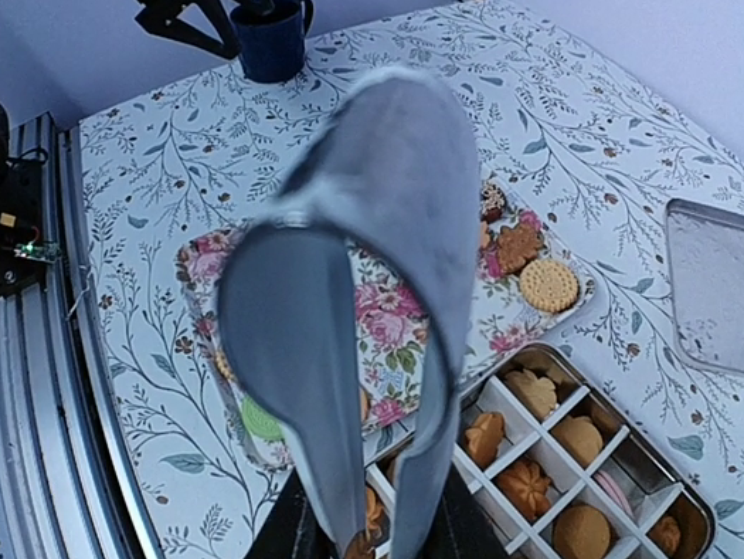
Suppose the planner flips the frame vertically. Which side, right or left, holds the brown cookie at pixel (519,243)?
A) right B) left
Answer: A
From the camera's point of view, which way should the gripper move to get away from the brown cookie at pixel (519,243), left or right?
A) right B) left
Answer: B
